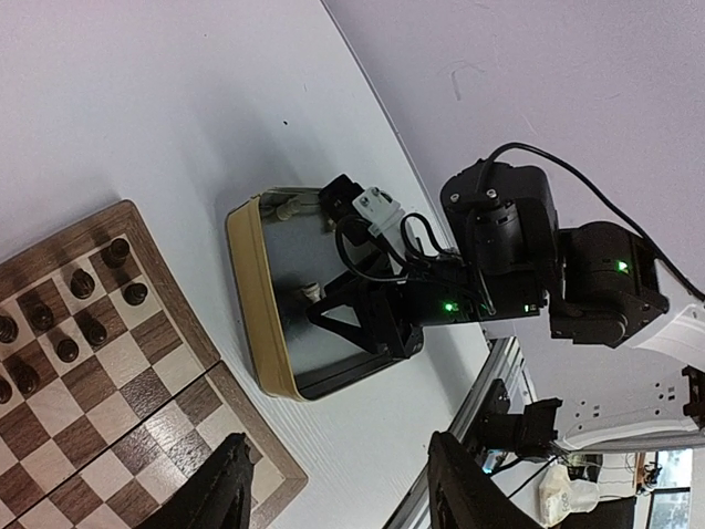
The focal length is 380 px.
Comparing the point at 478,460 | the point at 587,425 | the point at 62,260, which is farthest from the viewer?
the point at 478,460

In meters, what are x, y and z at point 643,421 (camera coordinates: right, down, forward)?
(0.336, 0.181, 0.319)

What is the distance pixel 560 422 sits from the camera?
0.427 m

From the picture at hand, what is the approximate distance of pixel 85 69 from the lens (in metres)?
0.247

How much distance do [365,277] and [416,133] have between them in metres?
0.365

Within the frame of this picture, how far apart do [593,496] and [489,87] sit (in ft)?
2.874

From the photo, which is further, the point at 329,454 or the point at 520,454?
the point at 520,454

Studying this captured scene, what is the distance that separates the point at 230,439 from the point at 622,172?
0.554 m

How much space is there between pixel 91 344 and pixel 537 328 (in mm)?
653

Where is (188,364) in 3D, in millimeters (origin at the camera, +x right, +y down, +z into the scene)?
(-122, 75, 257)

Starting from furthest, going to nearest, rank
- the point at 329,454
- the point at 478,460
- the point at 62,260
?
1. the point at 478,460
2. the point at 329,454
3. the point at 62,260

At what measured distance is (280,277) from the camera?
0.361 metres

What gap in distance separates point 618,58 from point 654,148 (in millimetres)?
129

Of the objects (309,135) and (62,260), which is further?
(309,135)

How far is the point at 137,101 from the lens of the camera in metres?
0.282

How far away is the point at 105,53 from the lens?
0.261 metres

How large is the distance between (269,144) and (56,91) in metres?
0.225

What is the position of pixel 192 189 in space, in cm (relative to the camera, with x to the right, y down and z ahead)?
(-14.3, -6.6, 31.1)

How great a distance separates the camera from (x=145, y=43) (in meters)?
0.292

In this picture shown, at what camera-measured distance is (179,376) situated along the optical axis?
250 millimetres

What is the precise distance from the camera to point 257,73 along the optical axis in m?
0.387

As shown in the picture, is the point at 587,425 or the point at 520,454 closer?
the point at 587,425

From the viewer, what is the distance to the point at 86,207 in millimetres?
241
